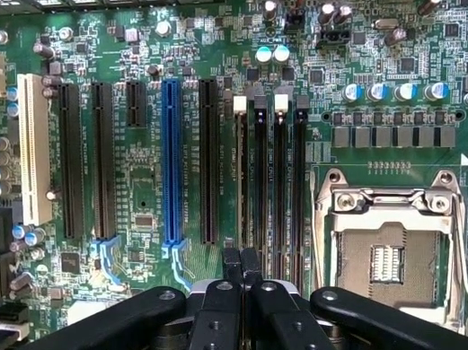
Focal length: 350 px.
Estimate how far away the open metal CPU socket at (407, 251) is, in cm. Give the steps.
Actual size ≈ 7.5 cm
Opposite edges: (314, 251), (464, 252)
Size in pixels = √((464 - 314)² + (252 - 251)²) = 150 px
Distance = focal length · actual size / size in pixels = 350 · 7.5 / 150 = 17.5 cm
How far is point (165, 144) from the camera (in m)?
0.19
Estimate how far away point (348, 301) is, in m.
0.10
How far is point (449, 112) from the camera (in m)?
0.18
